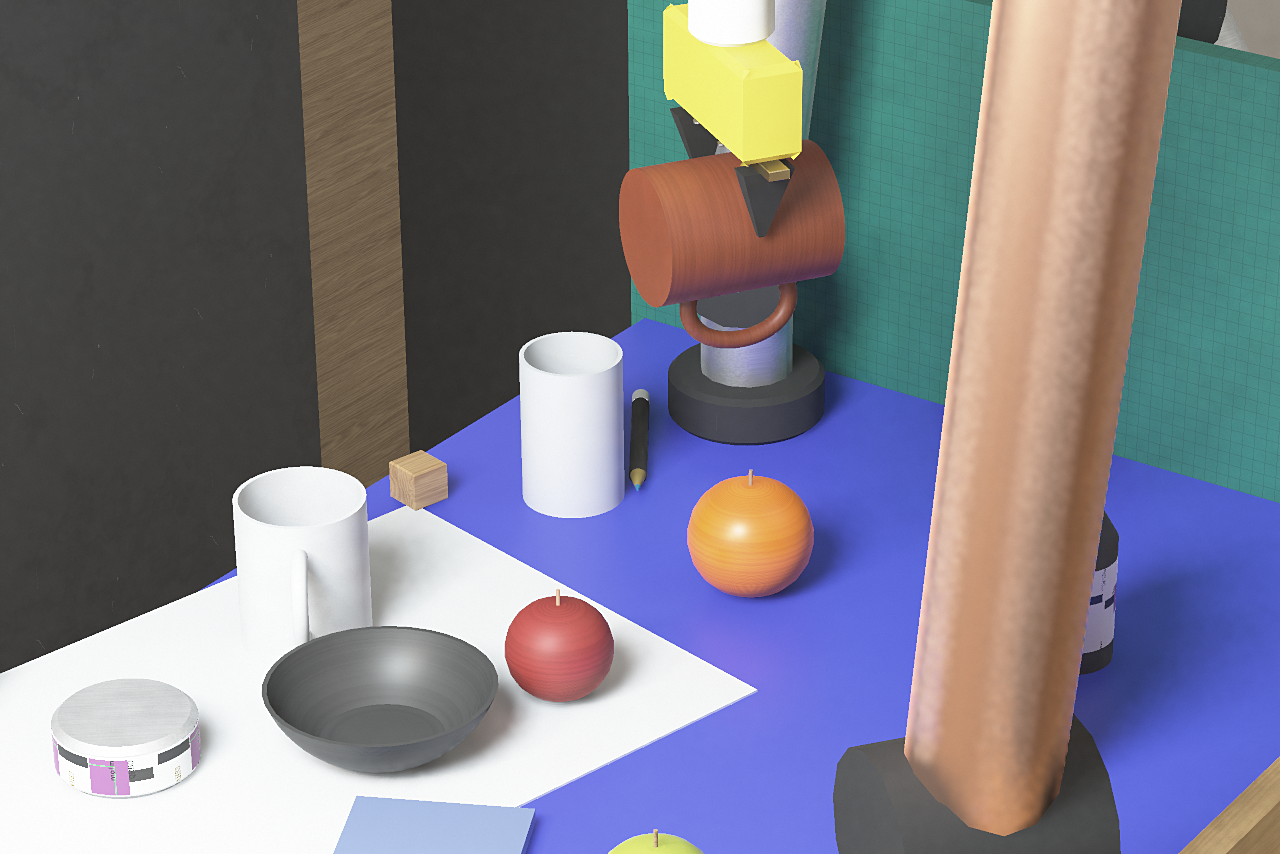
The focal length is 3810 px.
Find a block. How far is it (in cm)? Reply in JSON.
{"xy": [418, 480], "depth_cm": 248.8}
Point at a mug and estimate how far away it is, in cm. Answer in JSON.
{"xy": [718, 240], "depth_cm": 208.3}
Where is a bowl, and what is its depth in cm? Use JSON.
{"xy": [380, 696], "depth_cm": 227.2}
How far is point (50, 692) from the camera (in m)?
2.295
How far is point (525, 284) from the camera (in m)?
4.077
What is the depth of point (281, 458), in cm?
300.6
